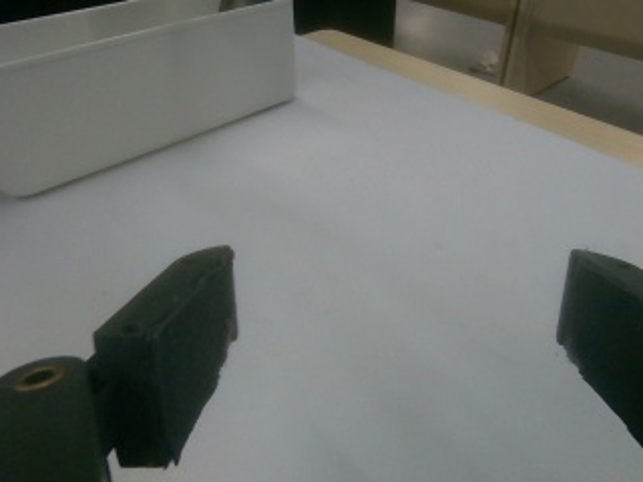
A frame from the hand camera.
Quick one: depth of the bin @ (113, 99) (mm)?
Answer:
I'd say 334 mm.
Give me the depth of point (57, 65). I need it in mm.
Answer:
Around 302 mm.
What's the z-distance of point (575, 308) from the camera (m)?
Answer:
Approximately 0.087 m.
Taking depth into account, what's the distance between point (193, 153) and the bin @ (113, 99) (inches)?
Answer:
Roughly 2.7 in.
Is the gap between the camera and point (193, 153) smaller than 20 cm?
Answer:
No
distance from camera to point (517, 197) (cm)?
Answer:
Maybe 30.2 cm.
